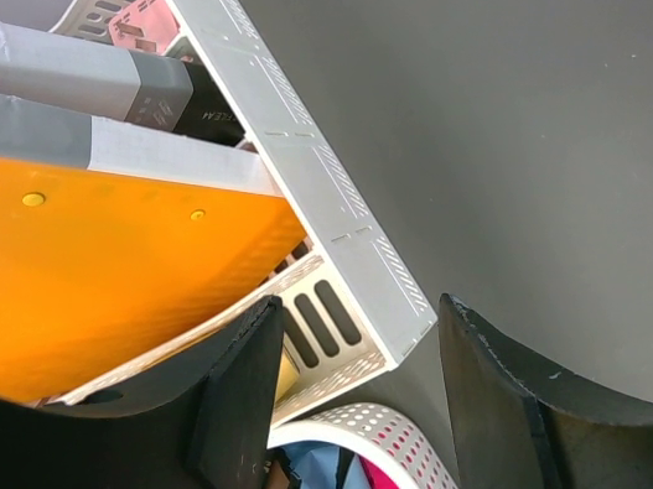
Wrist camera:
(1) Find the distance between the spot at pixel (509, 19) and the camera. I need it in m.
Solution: about 0.297 meters
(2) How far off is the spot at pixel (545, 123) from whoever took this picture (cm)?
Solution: about 29.7 centimeters
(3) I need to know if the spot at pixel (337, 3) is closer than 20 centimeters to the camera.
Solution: no
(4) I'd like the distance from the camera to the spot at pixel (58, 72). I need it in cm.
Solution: about 23.0 centimeters
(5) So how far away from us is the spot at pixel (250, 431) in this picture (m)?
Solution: about 0.110 meters
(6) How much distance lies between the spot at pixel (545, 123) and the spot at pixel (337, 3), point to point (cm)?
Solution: about 17.1 centimeters
